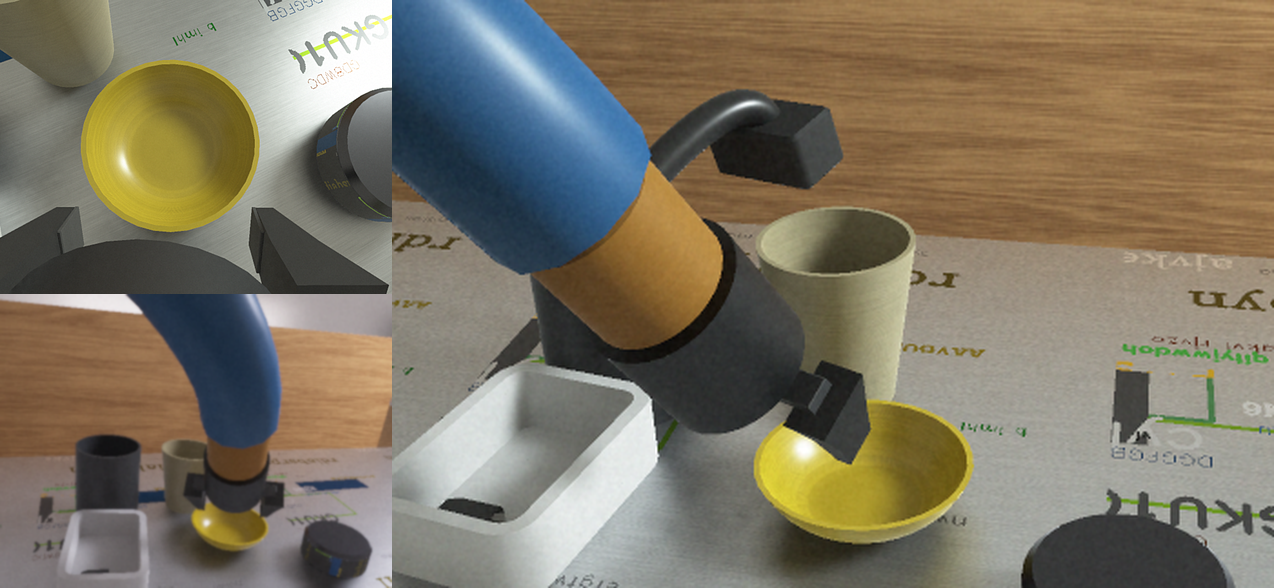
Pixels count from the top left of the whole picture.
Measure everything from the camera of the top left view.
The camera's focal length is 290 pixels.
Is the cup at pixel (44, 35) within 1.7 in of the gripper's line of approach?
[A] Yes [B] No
[B] No

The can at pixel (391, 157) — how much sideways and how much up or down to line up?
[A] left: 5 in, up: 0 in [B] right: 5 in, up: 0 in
[B] right: 5 in, up: 0 in

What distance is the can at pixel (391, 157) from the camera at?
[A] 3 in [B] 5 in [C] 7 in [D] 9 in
[C] 7 in

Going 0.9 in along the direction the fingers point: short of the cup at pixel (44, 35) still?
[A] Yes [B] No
[A] Yes

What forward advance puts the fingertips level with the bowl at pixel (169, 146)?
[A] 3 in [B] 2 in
[A] 3 in

